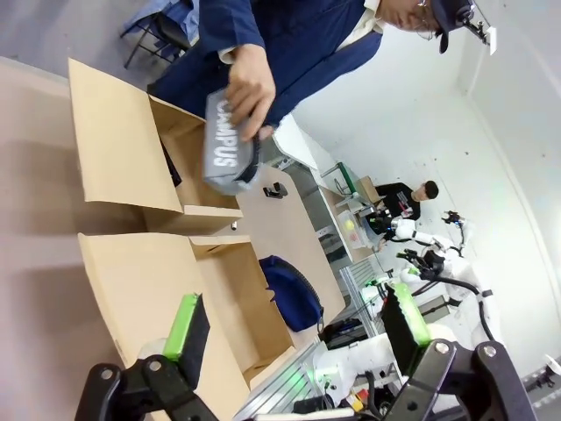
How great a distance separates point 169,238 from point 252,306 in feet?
0.903

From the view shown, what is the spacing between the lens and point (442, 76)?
307.0 centimetres

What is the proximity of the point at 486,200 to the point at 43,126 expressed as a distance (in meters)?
3.665

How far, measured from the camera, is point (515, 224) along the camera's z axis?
2.774m

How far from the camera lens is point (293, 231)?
106.5cm

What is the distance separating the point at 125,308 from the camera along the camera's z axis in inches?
10.81

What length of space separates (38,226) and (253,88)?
14.20 inches

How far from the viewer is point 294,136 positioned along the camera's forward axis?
1.849 m

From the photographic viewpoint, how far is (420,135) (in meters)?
3.334

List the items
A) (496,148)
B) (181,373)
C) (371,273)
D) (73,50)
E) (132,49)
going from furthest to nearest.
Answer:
(496,148)
(371,273)
(132,49)
(73,50)
(181,373)

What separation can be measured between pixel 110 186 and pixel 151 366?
0.984 ft

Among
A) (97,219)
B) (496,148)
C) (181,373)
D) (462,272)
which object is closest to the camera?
(181,373)

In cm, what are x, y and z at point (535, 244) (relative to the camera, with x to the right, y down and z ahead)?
(275.6, 31.5, 264.6)

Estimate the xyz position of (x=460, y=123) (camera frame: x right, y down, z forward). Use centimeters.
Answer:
(208.4, -106.3, 316.9)

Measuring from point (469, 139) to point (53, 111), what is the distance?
3754 mm

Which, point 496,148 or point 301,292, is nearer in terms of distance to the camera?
point 301,292

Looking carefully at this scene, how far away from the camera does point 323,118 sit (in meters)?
3.174

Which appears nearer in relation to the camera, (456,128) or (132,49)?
(132,49)

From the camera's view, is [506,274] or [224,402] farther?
[506,274]

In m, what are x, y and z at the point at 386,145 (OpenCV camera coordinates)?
(1.217, -0.806, 3.470)

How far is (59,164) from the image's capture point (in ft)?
1.255

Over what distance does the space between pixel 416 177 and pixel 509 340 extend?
2151 millimetres

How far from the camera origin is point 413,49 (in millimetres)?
2569
